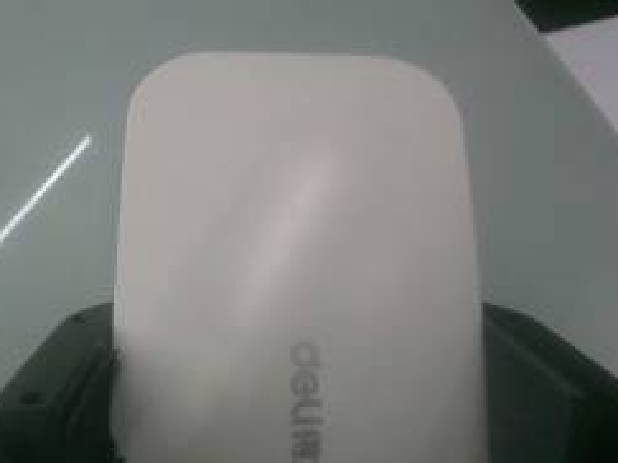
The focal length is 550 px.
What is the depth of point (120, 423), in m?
0.086
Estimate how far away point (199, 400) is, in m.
0.086
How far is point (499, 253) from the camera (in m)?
0.160
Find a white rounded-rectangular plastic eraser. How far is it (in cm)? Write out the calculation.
Location: (301, 426)
Edge pixels: (115, 331), (479, 331)
Apparent size = 479 - 115 = 364 px
True size: about 5.8 cm
Depth = focal length * true size / apparent size = 550 * 5.8 / 364 = 8.8 cm
